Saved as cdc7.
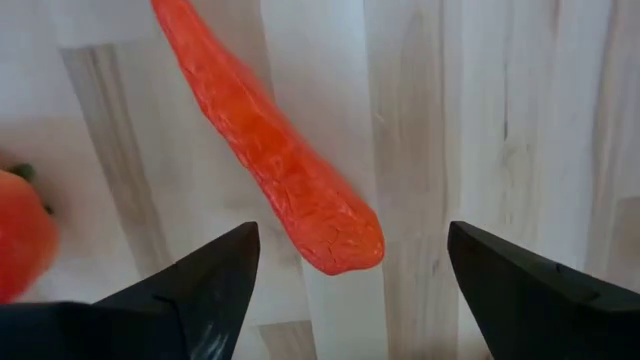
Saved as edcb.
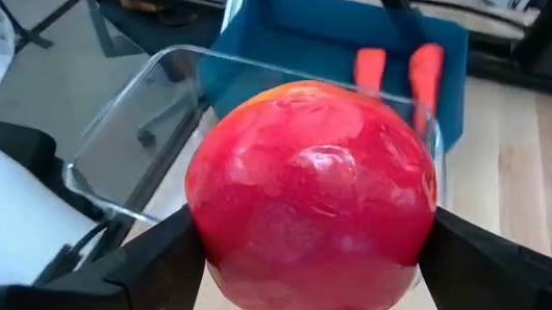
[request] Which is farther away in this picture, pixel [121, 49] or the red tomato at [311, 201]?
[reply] Pixel [121, 49]
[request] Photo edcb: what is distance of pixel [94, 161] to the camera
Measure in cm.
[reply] 25 centimeters
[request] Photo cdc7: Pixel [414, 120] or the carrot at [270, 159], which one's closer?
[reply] The carrot at [270, 159]
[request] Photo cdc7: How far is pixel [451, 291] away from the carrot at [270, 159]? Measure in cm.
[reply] 13 centimeters
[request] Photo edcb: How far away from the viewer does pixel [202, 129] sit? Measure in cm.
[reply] 37 centimeters
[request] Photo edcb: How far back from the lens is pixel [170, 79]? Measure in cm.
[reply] 32 centimeters
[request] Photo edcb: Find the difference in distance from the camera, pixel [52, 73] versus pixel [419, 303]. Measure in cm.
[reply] 128 centimeters
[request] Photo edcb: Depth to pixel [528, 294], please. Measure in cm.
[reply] 6 centimeters
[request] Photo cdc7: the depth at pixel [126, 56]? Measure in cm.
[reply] 14 centimeters
